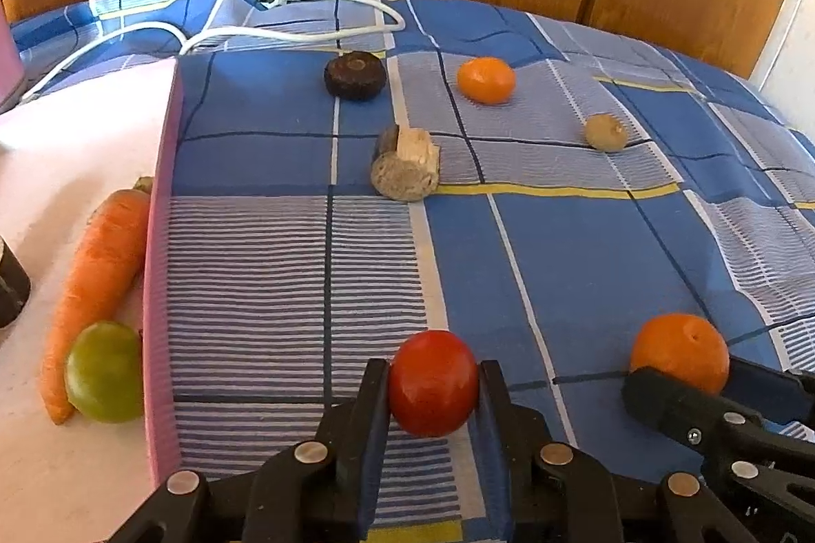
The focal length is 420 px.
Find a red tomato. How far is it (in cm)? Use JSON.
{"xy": [432, 380], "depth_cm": 10.6}
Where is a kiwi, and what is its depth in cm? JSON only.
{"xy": [606, 132], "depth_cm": 24.4}
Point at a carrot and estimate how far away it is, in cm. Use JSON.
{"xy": [94, 282], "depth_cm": 11.4}
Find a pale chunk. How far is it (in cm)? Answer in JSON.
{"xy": [407, 164], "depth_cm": 18.2}
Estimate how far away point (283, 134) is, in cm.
22.1
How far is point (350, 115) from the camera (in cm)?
24.1
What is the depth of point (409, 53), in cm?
29.2
